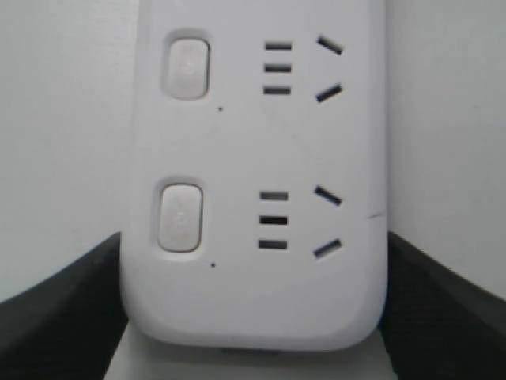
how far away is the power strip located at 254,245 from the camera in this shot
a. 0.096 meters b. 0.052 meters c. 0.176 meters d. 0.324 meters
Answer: a. 0.096 meters
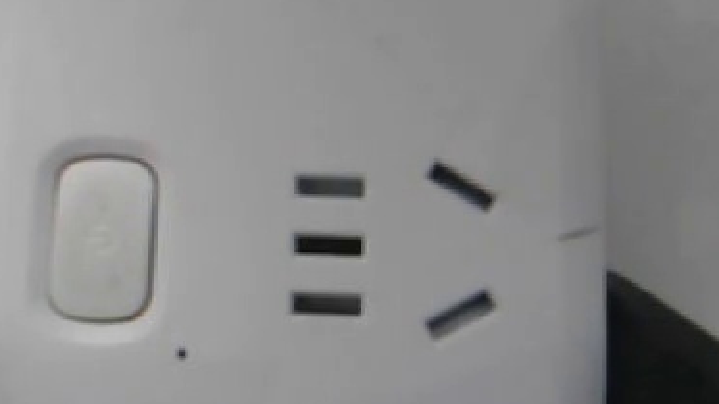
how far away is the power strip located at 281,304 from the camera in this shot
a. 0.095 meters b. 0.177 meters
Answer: a. 0.095 meters
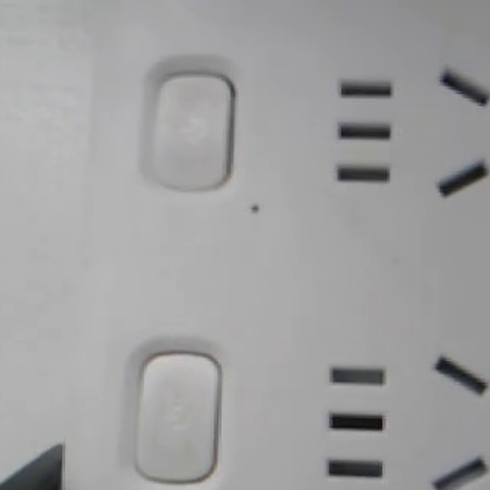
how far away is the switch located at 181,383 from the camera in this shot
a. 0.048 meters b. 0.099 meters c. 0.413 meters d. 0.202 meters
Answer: b. 0.099 meters
